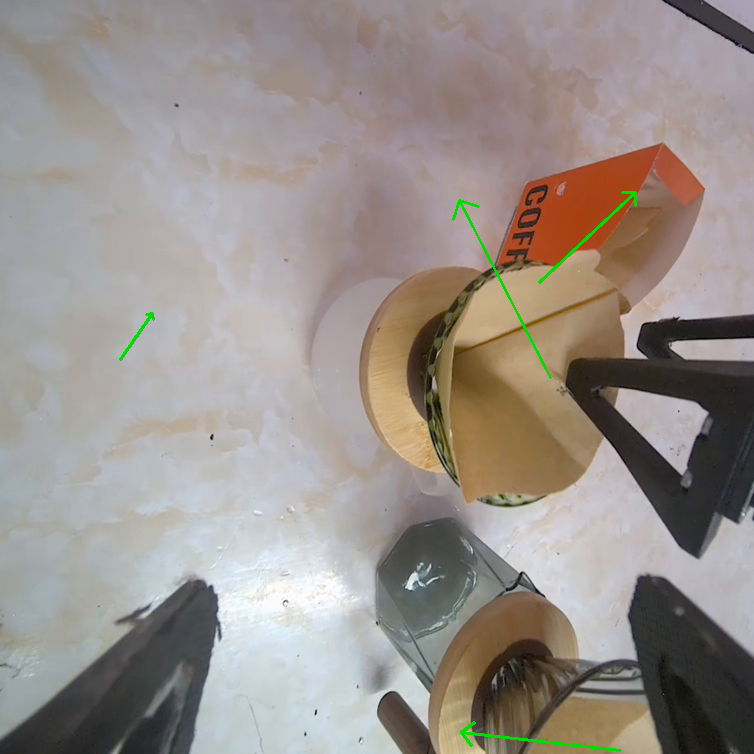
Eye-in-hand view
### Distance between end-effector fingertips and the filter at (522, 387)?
14.1 centimeters.

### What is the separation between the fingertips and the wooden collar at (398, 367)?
13.1 centimeters.

